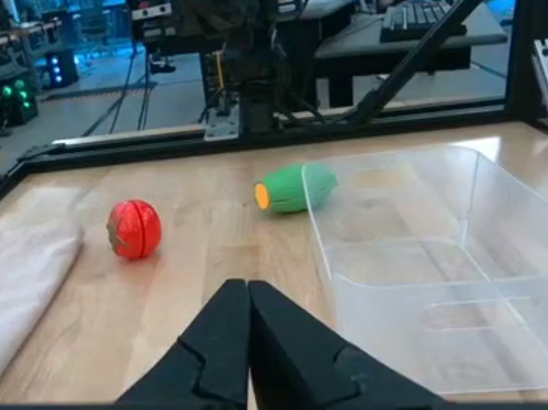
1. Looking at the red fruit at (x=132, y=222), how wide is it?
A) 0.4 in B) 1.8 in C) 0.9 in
B
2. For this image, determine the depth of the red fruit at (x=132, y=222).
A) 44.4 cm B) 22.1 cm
A
